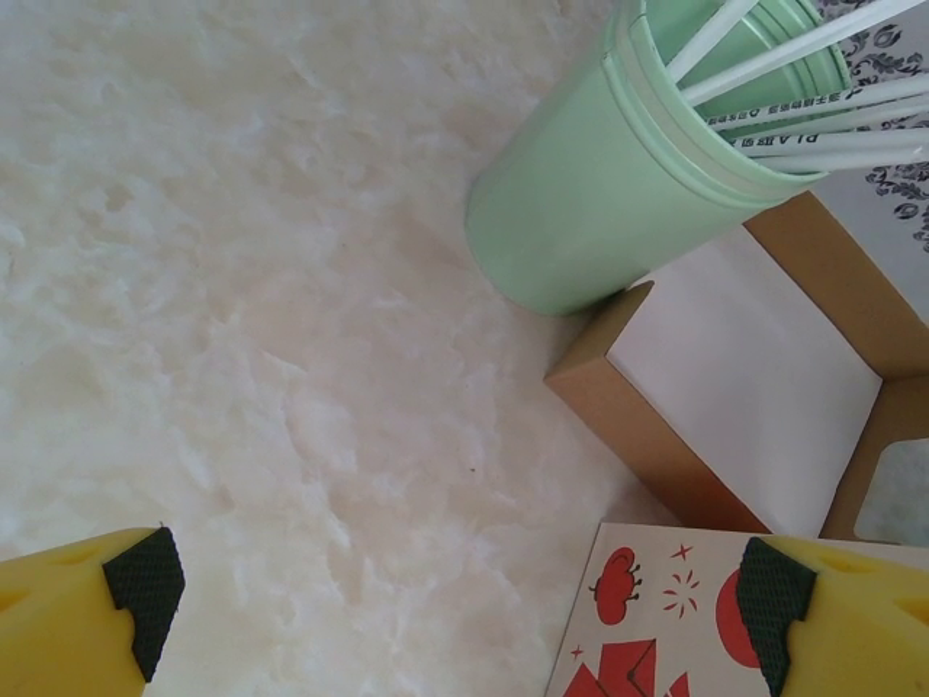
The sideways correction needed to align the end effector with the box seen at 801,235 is 0.23 m right.
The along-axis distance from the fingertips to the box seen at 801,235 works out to 0.31 m.
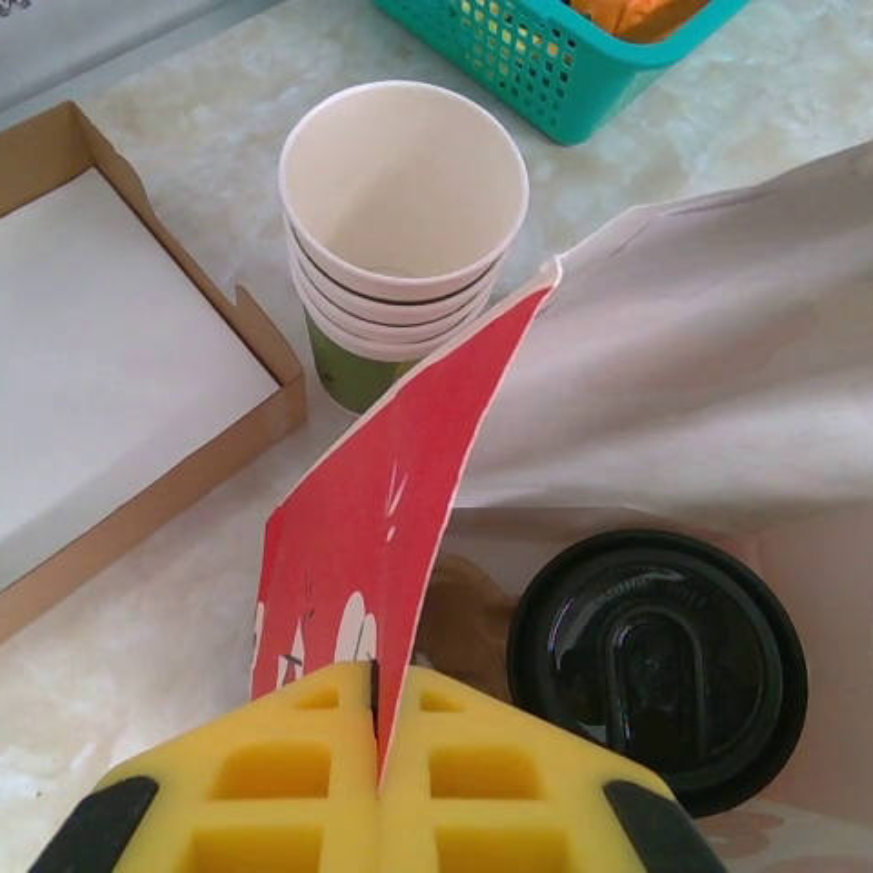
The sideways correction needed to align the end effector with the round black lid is 0.08 m right.
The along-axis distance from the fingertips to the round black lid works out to 0.10 m.
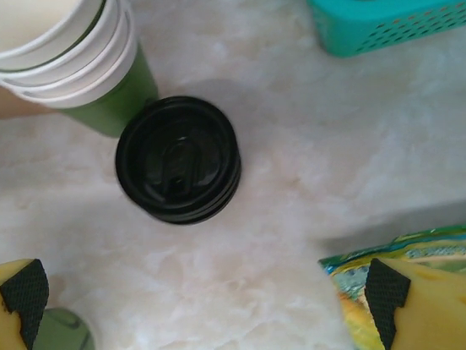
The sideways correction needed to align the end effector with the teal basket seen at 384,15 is 0.10 m right.
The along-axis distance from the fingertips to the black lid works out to 0.16 m.
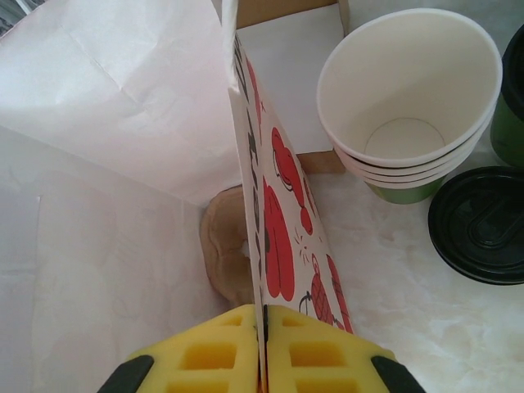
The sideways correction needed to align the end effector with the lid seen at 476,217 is 0.17 m right.
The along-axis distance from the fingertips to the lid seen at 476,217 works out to 0.15 m.
